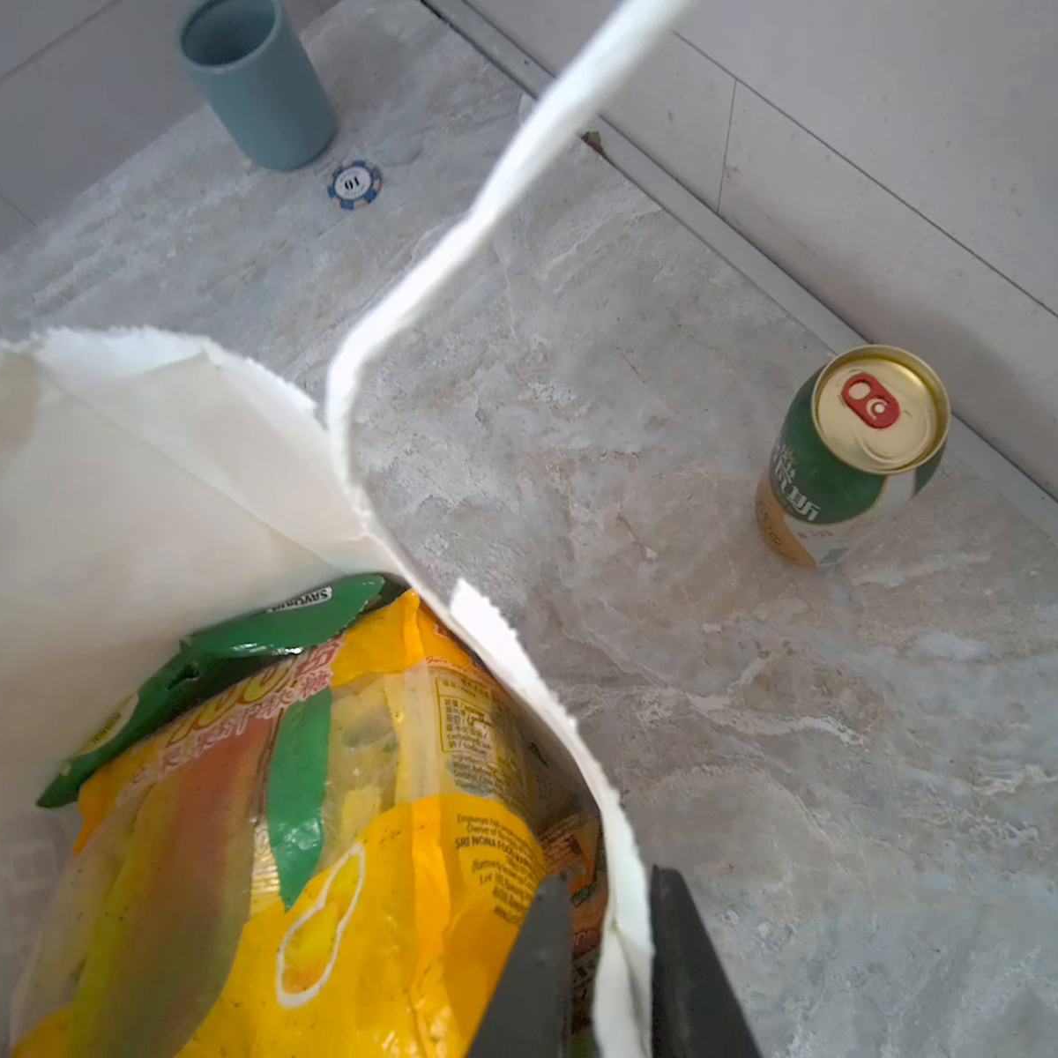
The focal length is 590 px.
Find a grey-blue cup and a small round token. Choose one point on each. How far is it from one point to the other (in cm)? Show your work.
Grey-blue cup: pixel (241, 49), depth ≈ 42.3 cm
Small round token: pixel (358, 182), depth ≈ 44.4 cm
Difference across the image ≈ 10.5 cm
Depth difference = 44.4 - 42.3 = 2.1 cm
Total distance = √(difference across the image² + depth difference²) = √(10.5² + 2.1²) = 10.7 cm
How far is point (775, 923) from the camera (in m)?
0.30
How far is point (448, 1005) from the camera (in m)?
0.10
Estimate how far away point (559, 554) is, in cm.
35.7
